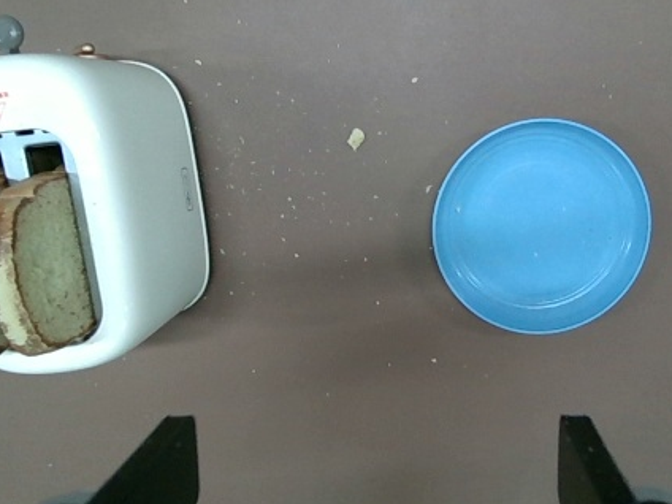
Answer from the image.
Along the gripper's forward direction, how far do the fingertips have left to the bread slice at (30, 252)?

199 millimetres forward.

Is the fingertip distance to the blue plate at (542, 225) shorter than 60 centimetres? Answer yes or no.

Yes

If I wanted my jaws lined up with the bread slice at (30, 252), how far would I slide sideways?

About 220 millimetres left, I think.

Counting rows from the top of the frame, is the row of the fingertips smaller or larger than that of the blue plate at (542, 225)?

The row number is larger for the fingertips.

